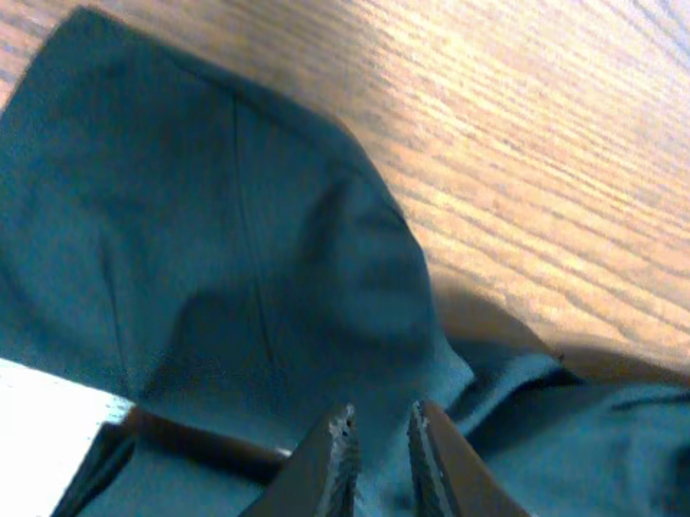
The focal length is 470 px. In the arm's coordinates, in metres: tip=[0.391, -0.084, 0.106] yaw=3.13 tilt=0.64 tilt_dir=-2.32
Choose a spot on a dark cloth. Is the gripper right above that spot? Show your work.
Dark cloth: pixel (171, 256)
Going straight down, the gripper lands at: (264, 340)
Offset right in the picture ≈ -0.034 m
Offset up in the picture ≈ 0.034 m
Picture right, in the arm's axes = (cos(yaw), sin(yaw)) = (cos(3.13), sin(3.13)) = (-1.000, 0.012)
Picture up, in the arm's axes = (-sin(yaw), cos(yaw)) = (-0.012, -1.000)
Move = offset right × picture right + offset up × picture up = -0.034 × (-1.000, 0.012) + 0.034 × (-0.012, -1.000) = (0.034, -0.034) m
Target = tip + move = (0.391, -0.084) + (0.034, -0.034) = (0.425, -0.118) m
Distance to move = √(0.034² + (-0.034)²) = 0.048 m
Lined up (within 0.02 m)? 0.048 ≥ 0.02, so no
